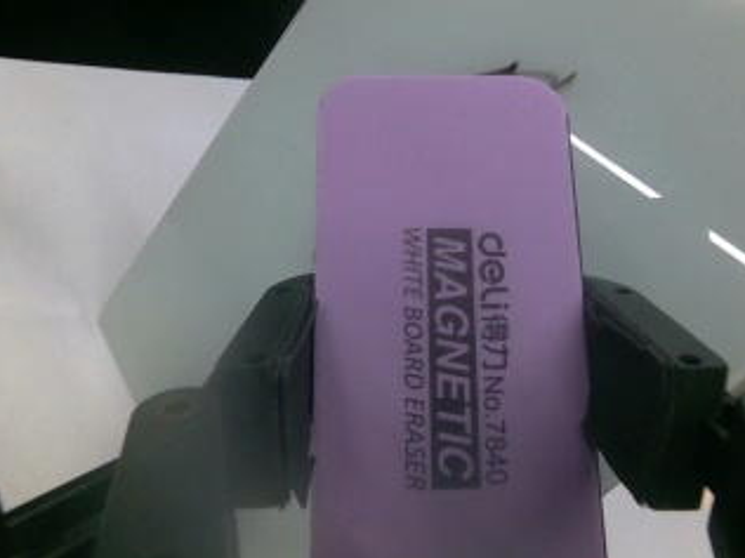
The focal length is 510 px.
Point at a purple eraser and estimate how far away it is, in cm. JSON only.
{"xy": [453, 483], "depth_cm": 8.5}
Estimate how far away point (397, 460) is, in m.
0.086
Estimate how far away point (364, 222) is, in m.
0.092
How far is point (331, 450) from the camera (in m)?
0.086
